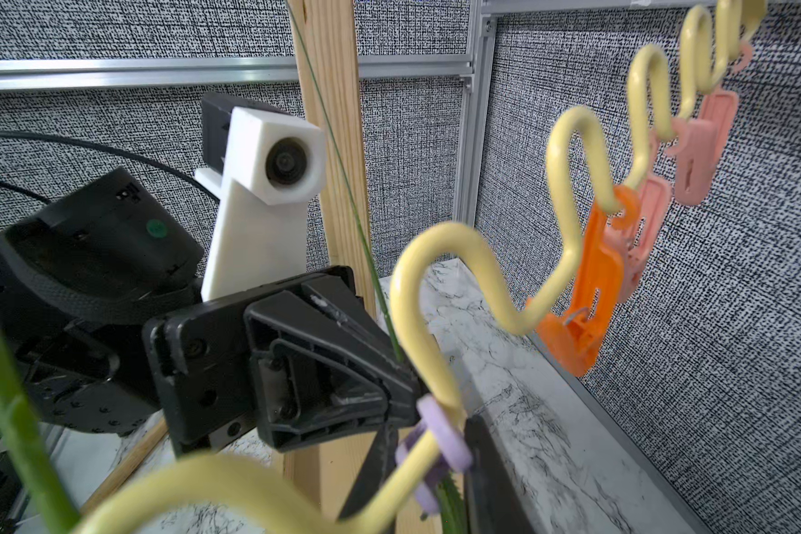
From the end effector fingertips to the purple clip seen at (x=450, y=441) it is 1 in.
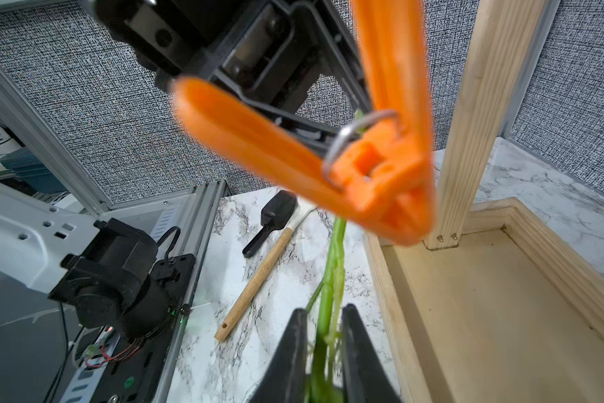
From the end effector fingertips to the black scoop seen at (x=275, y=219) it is 14 in.
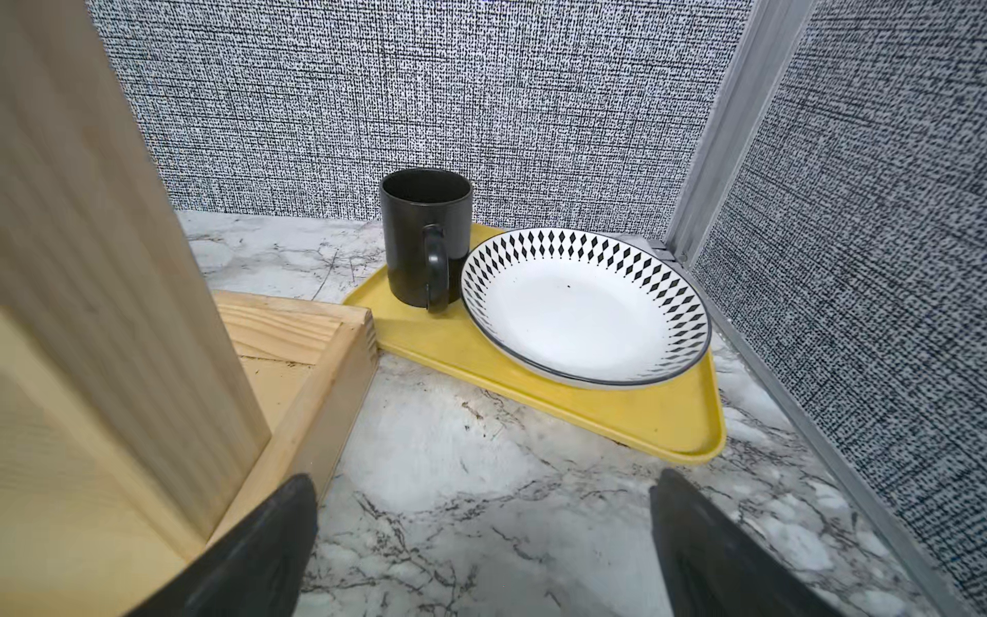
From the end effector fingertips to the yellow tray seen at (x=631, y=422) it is 7 in.
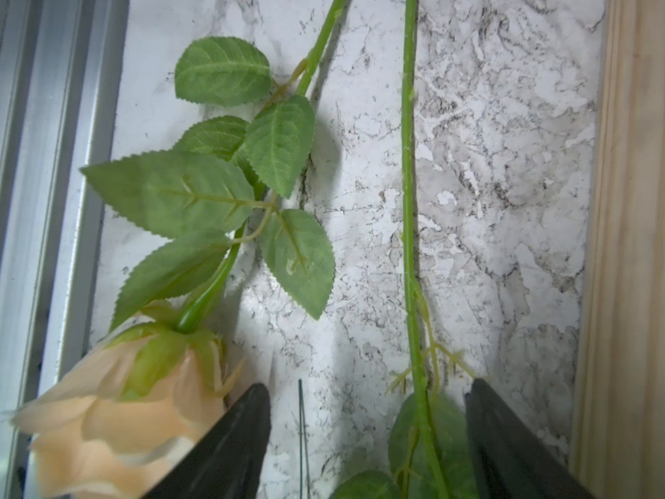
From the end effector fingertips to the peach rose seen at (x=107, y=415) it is 3 in.
